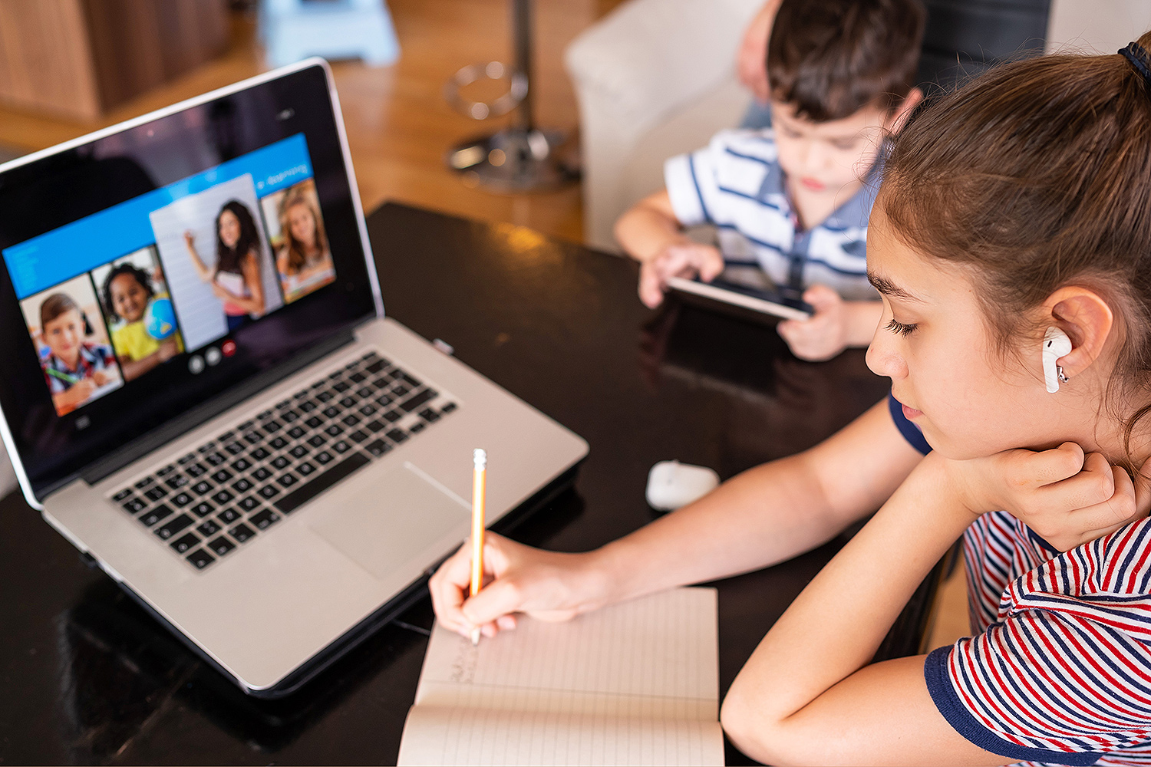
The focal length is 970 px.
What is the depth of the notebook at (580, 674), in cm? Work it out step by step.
Edge pixels: (419, 678), (718, 678)
Physical span ≈ 21.0 cm
Span in pixels = 718 - 419 = 299 px
Distance = focal length · physical span / span in pixels = 970 · 21.0 / 299 = 68.1 cm
